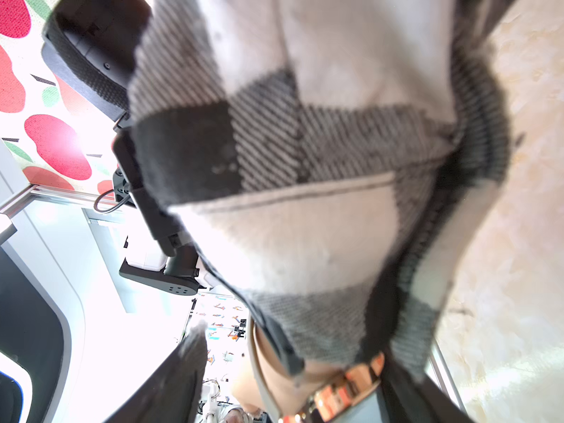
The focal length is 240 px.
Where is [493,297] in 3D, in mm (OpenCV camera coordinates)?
(213, 80, 239)

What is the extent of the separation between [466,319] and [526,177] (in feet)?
0.49

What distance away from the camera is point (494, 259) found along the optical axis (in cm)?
24.2

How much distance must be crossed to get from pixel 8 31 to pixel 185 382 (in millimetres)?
783

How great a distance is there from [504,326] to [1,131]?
114.3 cm

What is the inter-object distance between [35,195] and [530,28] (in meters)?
1.24

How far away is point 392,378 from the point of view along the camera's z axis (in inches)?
2.98

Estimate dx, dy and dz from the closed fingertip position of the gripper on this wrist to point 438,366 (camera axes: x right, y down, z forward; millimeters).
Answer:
(190, 126, 195)

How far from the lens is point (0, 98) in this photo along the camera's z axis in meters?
0.59

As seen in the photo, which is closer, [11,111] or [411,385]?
[411,385]

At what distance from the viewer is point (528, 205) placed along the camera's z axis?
218mm

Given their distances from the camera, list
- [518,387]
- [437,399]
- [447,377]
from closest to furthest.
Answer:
[437,399] → [518,387] → [447,377]

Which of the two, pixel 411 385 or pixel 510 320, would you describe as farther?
pixel 510 320

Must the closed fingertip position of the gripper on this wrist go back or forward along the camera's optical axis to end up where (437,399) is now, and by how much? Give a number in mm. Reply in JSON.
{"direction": "back", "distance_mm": 33}

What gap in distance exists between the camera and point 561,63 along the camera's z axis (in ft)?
0.69

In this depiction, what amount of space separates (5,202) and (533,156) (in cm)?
124.3

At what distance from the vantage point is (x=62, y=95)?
57.4cm

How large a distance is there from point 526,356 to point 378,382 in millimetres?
227

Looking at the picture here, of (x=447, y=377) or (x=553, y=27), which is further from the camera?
(x=447, y=377)

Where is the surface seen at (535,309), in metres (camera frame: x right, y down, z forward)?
(0.217, 0.078, 0.204)

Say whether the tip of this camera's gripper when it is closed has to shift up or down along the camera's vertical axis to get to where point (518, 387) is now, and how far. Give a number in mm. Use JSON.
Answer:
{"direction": "down", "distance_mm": 94}

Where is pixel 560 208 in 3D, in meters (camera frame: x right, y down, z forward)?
(0.230, -0.002, 0.195)

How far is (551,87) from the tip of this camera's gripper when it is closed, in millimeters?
312

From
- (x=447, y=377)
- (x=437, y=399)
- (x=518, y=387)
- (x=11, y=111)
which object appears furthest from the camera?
(x=11, y=111)

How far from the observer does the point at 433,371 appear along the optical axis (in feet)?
0.97

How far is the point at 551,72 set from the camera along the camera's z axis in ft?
0.71

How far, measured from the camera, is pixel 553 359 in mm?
188
